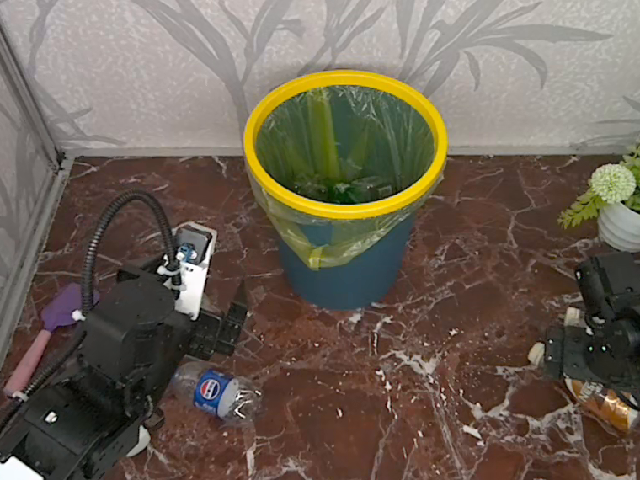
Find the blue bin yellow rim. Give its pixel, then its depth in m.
(340, 162), 1.036 m
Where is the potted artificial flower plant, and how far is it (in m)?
(633, 200), 0.999 m
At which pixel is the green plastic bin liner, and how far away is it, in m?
(343, 144), 1.009 m
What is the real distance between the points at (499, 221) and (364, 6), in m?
0.457
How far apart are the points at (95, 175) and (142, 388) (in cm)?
76.9
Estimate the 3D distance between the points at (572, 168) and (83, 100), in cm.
96.3
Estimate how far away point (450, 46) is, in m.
1.112
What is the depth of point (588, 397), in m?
0.875
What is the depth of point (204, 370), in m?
0.893
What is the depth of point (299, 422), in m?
0.897
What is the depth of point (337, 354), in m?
0.963
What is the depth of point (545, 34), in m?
1.086
